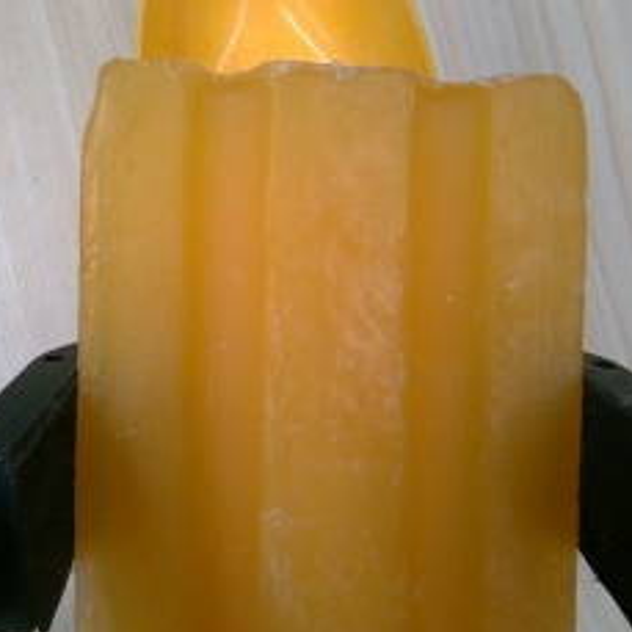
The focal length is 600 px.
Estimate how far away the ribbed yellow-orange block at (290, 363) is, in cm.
7.8
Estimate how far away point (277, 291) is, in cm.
7.6
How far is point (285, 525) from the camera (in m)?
0.076
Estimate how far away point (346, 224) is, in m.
0.076
